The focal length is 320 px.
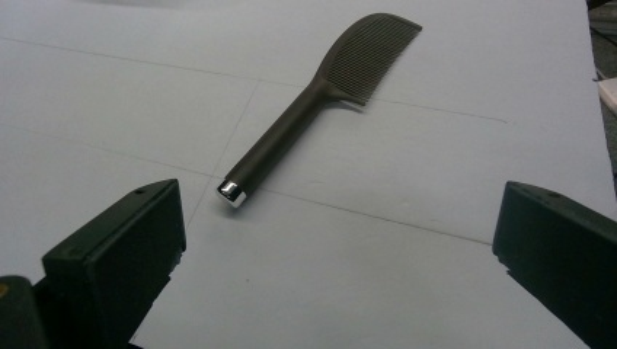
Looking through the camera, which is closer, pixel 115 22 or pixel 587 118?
pixel 587 118

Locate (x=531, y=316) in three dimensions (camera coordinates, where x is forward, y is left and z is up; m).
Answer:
(0.164, -0.118, -0.074)

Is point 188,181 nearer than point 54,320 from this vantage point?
No

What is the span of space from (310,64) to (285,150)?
9.0cm

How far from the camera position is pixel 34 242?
212 mm

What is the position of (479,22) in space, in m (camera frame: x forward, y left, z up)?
(0.265, -0.146, 0.129)

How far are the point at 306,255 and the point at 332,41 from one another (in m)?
0.185

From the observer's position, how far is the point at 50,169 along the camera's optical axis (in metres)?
0.239

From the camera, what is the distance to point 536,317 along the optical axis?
16.4 cm

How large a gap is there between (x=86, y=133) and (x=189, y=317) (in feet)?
0.574

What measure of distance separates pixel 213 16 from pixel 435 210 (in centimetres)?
26.8

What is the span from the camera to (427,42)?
261mm

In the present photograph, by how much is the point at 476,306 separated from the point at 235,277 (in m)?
0.136

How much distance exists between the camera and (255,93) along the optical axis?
0.253 metres

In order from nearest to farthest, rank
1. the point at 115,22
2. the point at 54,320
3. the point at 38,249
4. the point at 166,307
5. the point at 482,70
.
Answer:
the point at 54,320, the point at 166,307, the point at 38,249, the point at 482,70, the point at 115,22

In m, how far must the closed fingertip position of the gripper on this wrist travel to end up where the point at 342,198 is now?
0.094

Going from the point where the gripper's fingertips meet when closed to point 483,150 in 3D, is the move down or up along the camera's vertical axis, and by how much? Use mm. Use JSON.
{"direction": "up", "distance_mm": 25}

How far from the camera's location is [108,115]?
10.17 inches

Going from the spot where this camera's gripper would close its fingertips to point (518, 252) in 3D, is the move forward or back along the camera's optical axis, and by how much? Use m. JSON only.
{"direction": "back", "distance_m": 0.028}

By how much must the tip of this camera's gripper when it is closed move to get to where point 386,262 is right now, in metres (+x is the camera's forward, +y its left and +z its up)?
(0.071, -0.037, -0.043)

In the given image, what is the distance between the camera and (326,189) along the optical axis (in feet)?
0.685

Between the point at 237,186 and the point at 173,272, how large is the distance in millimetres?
65

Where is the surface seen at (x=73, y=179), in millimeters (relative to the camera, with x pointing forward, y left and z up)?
(232, 173, -3)

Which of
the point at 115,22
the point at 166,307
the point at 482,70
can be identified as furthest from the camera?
the point at 115,22

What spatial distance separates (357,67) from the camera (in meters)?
0.246

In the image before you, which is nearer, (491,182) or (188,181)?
(491,182)

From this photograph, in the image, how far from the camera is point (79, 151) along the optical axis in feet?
0.799
